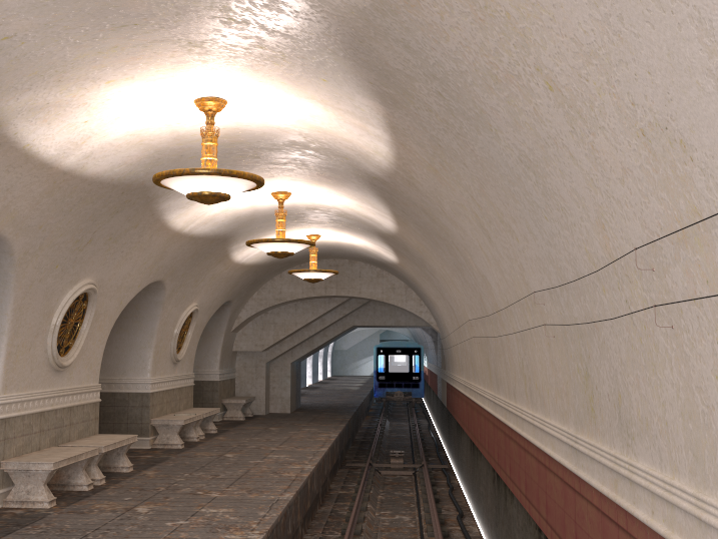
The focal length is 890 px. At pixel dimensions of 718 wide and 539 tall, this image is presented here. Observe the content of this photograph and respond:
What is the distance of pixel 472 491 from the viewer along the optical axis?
52.4 feet

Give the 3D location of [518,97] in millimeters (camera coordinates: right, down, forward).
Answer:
(738, -798, 4141)

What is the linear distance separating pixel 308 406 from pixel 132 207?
686 inches

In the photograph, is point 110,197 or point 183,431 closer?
point 110,197

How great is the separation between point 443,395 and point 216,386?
21.5ft

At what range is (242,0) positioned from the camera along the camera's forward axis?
5491 millimetres

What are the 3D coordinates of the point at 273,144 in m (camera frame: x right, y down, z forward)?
(-0.94, -1.38, 9.73)

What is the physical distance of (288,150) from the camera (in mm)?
9949

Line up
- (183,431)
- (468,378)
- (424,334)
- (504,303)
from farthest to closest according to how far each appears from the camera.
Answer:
(424,334)
(183,431)
(468,378)
(504,303)

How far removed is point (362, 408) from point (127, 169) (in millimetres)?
21089

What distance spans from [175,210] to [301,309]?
11.3 m

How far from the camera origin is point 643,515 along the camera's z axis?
4.22 m

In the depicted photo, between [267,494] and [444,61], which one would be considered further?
[267,494]

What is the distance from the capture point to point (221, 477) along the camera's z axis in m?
12.2

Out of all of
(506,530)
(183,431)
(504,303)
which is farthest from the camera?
(183,431)

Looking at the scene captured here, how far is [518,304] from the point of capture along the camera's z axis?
24.5ft

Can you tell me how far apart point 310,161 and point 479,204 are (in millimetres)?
3950

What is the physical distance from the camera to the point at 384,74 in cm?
576

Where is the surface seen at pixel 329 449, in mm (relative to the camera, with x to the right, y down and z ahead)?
(-536, 3285, 16320)

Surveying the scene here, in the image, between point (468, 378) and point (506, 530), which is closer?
point (506, 530)

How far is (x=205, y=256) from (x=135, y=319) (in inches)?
65.1

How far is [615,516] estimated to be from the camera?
4.88 m

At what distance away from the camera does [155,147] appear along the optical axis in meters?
9.24
